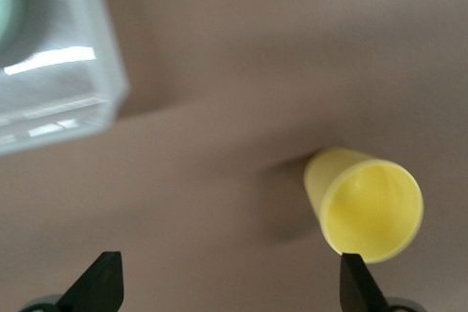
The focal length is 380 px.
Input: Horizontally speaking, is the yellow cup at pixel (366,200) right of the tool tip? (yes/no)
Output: Yes
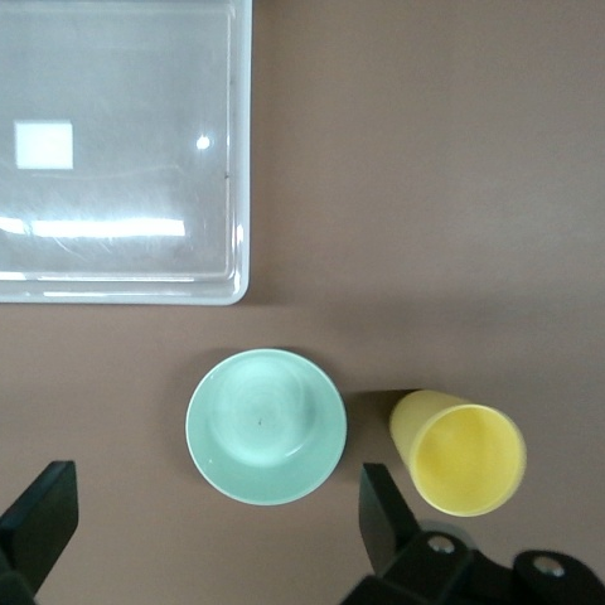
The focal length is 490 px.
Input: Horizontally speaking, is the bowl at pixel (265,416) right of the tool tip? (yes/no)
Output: Yes
